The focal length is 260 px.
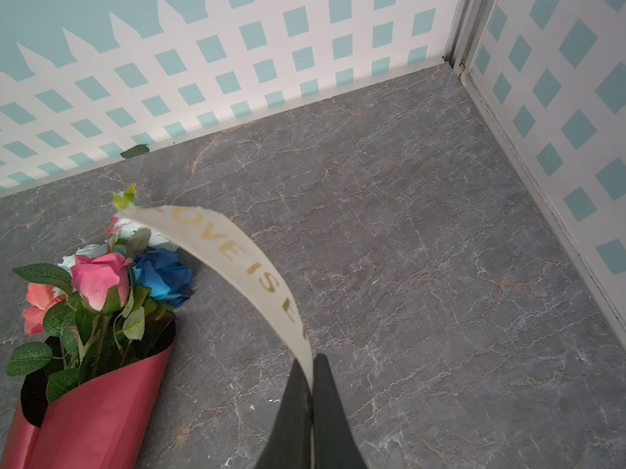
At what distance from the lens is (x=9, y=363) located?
0.871ft

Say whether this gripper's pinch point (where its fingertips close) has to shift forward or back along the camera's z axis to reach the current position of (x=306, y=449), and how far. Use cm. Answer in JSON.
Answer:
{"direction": "back", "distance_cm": 3.4}

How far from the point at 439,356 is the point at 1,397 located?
0.509m

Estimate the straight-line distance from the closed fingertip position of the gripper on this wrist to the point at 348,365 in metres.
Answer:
0.197

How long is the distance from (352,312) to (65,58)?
0.465 m

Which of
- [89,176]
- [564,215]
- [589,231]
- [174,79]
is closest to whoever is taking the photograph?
[589,231]

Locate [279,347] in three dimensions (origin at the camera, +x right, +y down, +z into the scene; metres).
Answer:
(-0.036, 0.114, 0.289)

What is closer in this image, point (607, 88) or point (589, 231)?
point (607, 88)

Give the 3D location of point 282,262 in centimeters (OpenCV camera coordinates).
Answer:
(-3.8, 3.1, 32.3)

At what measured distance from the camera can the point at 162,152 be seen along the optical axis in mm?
421

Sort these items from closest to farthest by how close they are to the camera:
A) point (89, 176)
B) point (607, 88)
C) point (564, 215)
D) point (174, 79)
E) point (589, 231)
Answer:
point (607, 88), point (589, 231), point (564, 215), point (174, 79), point (89, 176)

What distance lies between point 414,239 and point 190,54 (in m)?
0.375

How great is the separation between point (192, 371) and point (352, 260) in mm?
212

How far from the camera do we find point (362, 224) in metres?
0.323

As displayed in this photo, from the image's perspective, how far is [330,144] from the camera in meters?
0.372

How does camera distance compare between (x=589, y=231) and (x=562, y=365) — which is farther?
(x=589, y=231)

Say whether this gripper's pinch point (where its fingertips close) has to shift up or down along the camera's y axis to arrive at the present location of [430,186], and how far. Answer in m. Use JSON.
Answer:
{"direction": "up", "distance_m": 0.103}

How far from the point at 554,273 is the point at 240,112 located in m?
0.473

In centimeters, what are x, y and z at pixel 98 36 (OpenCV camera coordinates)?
(-26.7, -23.0, 31.6)

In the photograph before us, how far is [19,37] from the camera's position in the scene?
302 millimetres

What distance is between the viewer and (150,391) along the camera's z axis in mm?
259

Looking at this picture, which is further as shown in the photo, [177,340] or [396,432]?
[177,340]

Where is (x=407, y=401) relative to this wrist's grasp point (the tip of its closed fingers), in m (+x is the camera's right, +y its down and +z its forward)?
(0.090, 0.100, 0.158)

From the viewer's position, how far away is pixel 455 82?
1.225 feet

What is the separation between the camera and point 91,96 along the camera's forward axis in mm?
376

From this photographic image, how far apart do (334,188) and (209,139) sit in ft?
0.724

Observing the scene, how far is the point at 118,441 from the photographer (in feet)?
0.778
